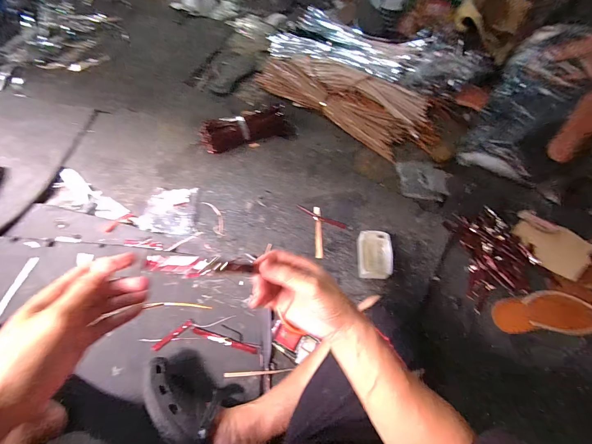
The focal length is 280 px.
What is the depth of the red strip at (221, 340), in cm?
60.2
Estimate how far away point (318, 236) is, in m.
0.699
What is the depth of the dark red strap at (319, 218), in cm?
72.1
